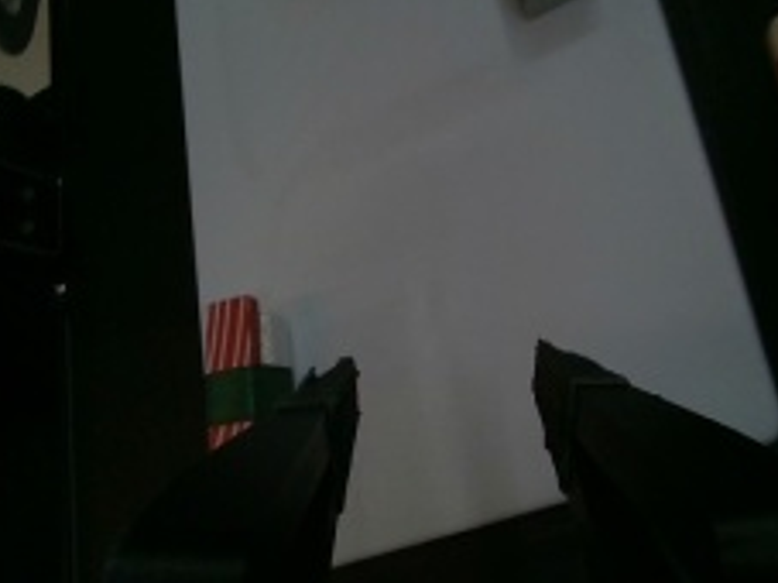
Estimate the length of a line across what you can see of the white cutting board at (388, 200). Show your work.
Real size ~ 26.5 cm
Edges: (201, 256), (690, 110)
Size in the image = sqrt((690 - 201)**2 + (256 - 110)**2) = 510 px
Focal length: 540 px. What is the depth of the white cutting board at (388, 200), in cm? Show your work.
Depth = focal length * real size / size in the image = 540 * 26.5 / 510 = 28.1 cm
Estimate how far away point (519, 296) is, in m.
0.257
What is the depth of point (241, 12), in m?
0.336
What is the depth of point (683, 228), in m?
0.241
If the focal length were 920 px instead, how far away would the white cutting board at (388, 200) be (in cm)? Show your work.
Depth = focal length * real size / size in the image = 920 * 26.5 / 510 = 47.8 cm
